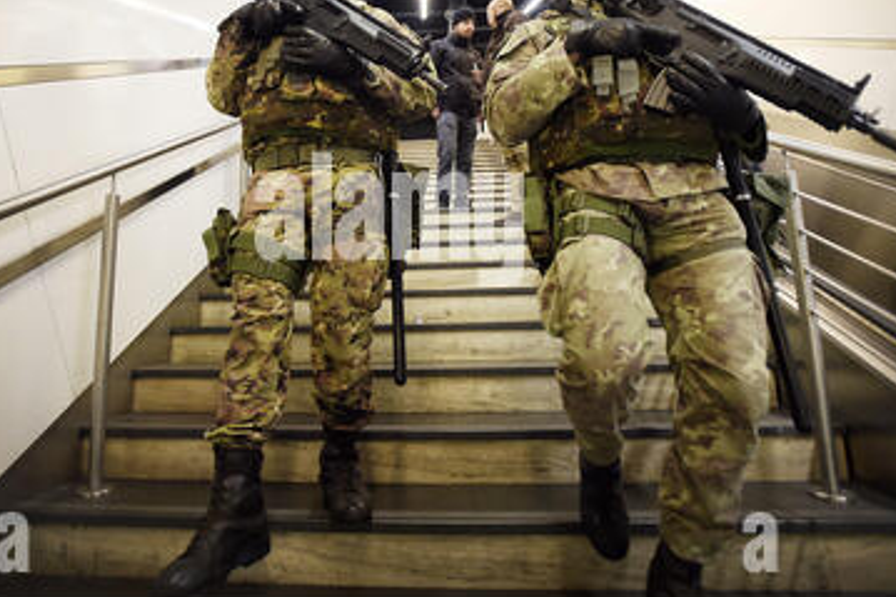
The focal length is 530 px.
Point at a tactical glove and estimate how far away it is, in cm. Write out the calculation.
Location: (620, 38)
Opposite edges: (565, 38), (680, 38)
Apparent size = 680 − 565 = 115 px
Real size ≈ 26.3 cm
Depth = focal length × real size ÷ apparent size = 530 × 26.3 ÷ 115 = 121.2 cm
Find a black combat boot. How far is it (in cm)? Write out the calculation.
Location: (223, 528)
Opposite edges: (188, 595), (260, 450)
Apparent size = √((260 − 188)² + (595 − 450)²) = 162 px
Real size ≈ 34.7 cm
Depth = focal length × real size ÷ apparent size = 530 × 34.7 ÷ 162 = 113.5 cm
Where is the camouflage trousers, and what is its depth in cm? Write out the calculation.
Location: (695, 350)
Opposite edges: (637, 203), (710, 558)
Apparent size = √((710 − 637)² + (558 − 203)²) = 362 px
Real size ≈ 77.6 cm
Depth = focal length × real size ÷ apparent size = 530 × 77.6 ÷ 362 = 113.6 cm
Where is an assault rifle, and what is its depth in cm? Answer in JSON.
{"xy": [730, 53], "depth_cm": 132.9}
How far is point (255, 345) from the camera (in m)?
1.25
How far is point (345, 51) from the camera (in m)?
1.46
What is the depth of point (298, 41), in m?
1.40
